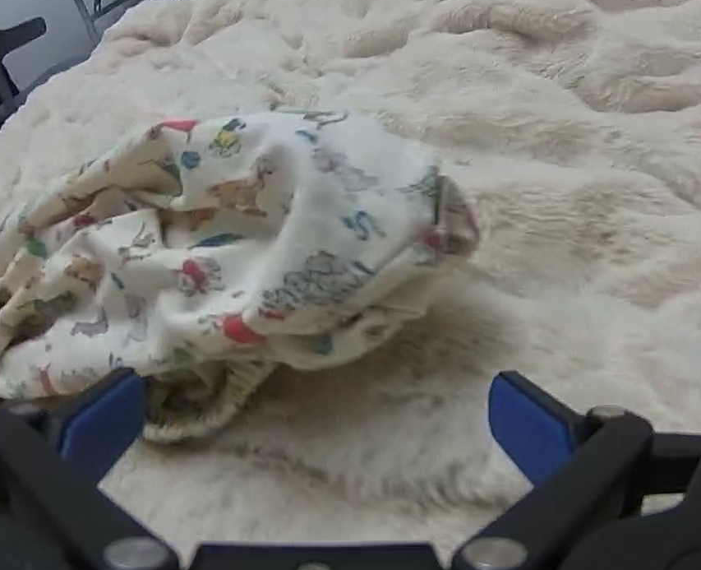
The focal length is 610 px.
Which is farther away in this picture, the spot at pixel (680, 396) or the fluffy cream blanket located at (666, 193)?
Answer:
The fluffy cream blanket located at (666, 193).
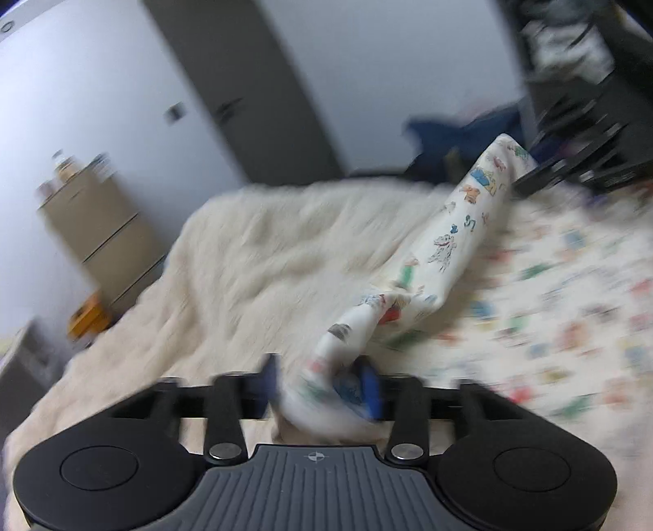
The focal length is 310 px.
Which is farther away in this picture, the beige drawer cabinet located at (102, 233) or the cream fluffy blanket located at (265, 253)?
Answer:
The beige drawer cabinet.
